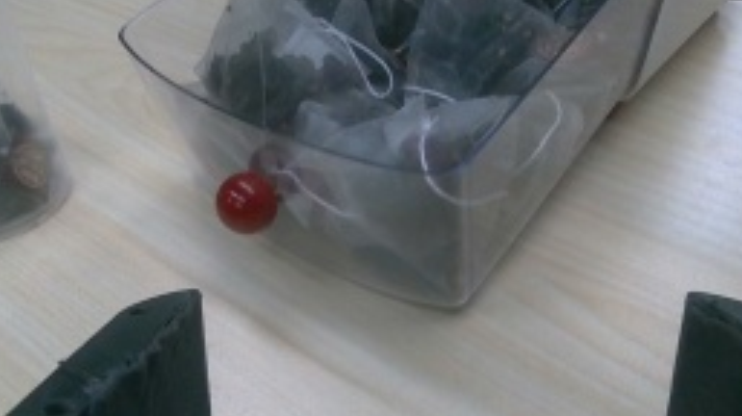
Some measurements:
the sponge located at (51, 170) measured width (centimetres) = no sponge in this image
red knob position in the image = (246, 200)
